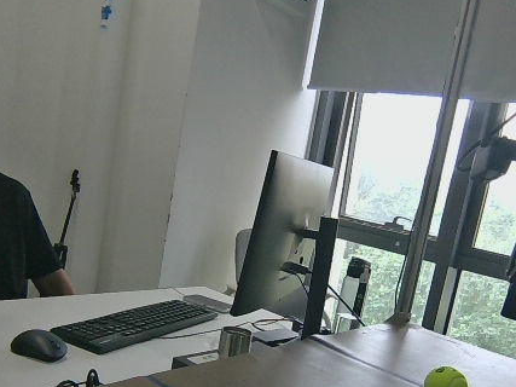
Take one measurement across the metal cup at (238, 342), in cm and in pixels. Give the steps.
Physical span ≈ 5.6 cm
Endpoints: (219, 342), (250, 342)
Span in the image = 250 - 219 = 31 px
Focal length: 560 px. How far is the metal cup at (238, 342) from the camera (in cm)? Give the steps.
Distance = focal length · physical span / span in the image = 560 · 5.6 / 31 = 101.2 cm
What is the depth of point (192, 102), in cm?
240.2
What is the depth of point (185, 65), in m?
2.350
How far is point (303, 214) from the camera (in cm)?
126.5
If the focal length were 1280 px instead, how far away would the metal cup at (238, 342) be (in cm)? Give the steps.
Distance = focal length · physical span / span in the image = 1280 · 5.6 / 31 = 231.2 cm
